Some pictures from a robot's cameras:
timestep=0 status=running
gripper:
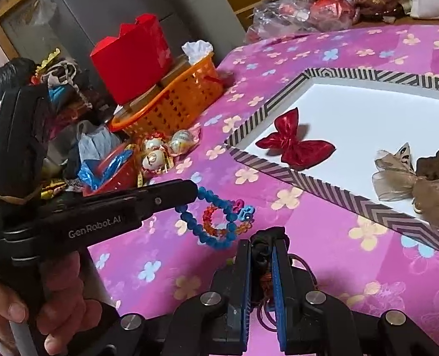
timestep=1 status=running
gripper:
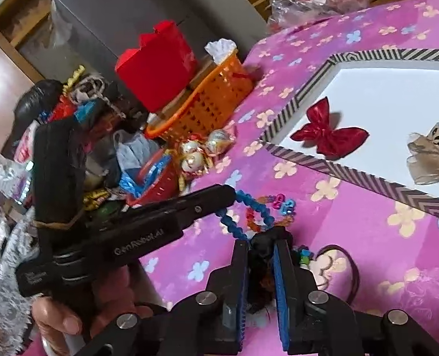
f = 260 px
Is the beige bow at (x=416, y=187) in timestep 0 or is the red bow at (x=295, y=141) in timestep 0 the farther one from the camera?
The red bow.
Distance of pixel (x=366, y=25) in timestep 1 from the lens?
~46.7 cm.
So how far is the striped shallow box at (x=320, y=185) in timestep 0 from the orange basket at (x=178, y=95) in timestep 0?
~45.9 cm.
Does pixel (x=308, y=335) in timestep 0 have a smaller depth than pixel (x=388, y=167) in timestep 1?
Yep.
